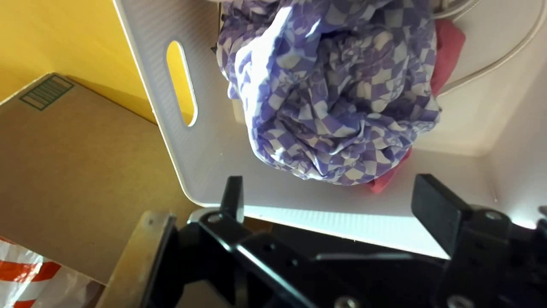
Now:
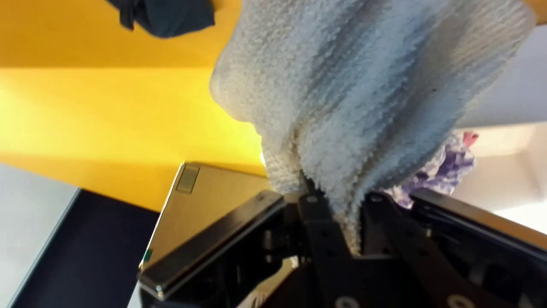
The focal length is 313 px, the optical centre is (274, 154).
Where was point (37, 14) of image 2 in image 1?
out of view
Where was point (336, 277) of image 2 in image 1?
on the gripper
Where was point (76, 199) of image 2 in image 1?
out of view
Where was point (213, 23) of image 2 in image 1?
out of view
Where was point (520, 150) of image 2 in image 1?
[491, 145]
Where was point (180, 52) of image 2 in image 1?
out of view
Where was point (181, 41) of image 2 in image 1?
out of view
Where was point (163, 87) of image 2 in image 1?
out of view
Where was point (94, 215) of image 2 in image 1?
out of view
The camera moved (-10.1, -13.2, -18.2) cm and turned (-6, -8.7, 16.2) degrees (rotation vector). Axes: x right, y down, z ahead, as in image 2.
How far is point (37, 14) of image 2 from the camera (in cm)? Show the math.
Match in image 1: out of view, so can't triangulate
Depth ~ 47.2 cm
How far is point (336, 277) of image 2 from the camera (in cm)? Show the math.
Match in image 1: it moves with the camera, so can't triangulate
Depth ~ 8.0 cm
